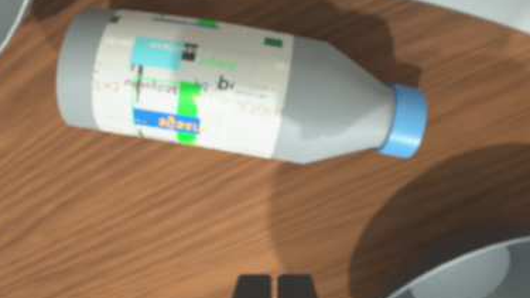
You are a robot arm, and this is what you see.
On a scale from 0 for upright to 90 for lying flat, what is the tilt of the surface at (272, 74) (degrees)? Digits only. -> 51
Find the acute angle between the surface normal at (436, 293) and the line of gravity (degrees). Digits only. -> 0
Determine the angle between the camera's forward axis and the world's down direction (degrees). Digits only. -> 29
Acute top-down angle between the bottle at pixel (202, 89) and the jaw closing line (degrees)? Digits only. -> 11
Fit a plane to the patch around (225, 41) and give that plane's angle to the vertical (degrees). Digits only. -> 27
